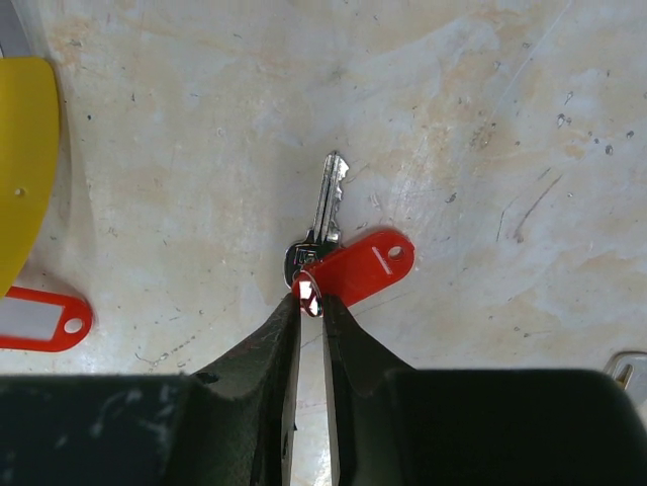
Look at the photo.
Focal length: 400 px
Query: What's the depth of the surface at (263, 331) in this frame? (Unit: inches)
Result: 4 in
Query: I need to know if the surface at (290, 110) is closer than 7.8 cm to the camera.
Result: Nope
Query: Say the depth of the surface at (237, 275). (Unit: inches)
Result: 6 in
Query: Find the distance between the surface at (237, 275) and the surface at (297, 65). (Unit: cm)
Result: 8 cm
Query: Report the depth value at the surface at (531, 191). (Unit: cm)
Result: 14 cm
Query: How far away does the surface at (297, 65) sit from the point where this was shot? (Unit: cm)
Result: 12 cm
